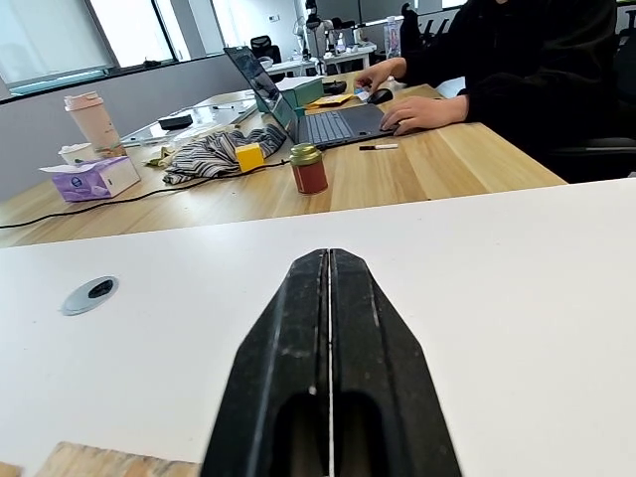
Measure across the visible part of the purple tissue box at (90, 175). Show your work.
Physical size ≈ 7.3 cm
Edges: (88, 163), (94, 198)
Size in pixels = √((94 − 88)² + (198 − 163)²) = 36 px
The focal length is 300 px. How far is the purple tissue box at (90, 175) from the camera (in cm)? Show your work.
Distance = focal length × physical size ÷ size in pixels = 300 × 7.3 ÷ 36 = 60.8 cm
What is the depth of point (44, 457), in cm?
19.6
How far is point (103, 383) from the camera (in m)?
0.240
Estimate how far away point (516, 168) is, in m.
0.462
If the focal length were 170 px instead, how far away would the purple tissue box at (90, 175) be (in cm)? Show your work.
Distance = focal length × physical size ÷ size in pixels = 170 × 7.3 ÷ 36 = 34.5 cm
